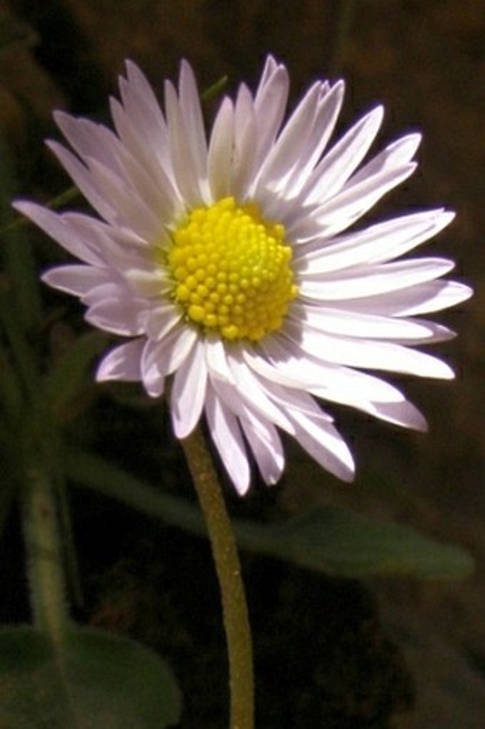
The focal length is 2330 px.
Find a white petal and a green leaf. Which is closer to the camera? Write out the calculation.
White petal: at (334, 383), depth ≈ 10.9 cm
Green leaf: at (290, 537), depth ≈ 13.6 cm
Compare the depths: 10.9 < 13.6
Closer to the camera: white petal
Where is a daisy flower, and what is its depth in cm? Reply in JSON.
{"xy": [251, 263], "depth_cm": 11.2}
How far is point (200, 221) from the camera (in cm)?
11.3
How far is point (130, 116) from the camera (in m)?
0.11
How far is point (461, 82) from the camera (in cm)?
17.0
